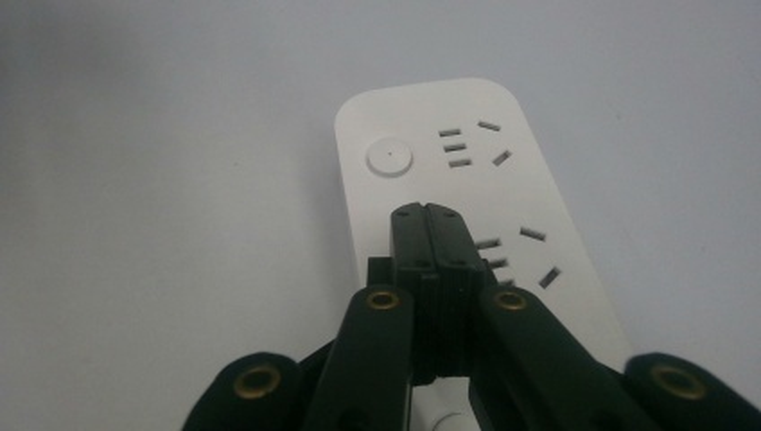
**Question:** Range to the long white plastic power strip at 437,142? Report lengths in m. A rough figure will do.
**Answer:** 0.13 m

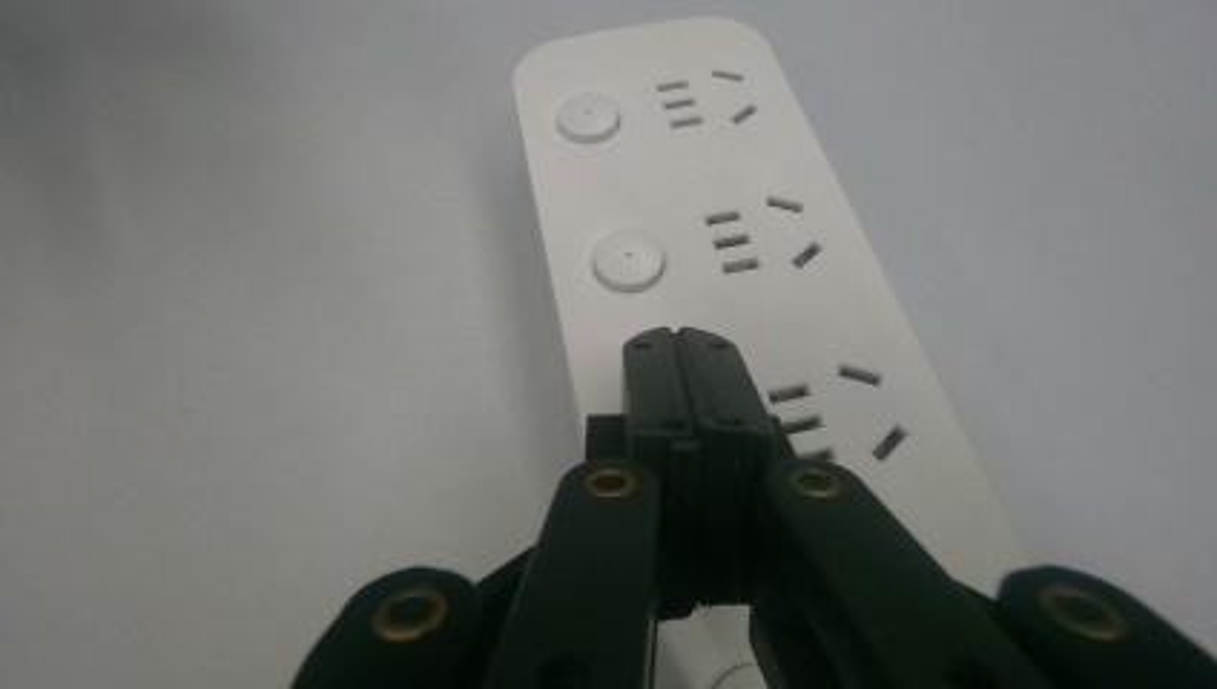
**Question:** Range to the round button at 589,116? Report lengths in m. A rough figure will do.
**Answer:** 0.15 m

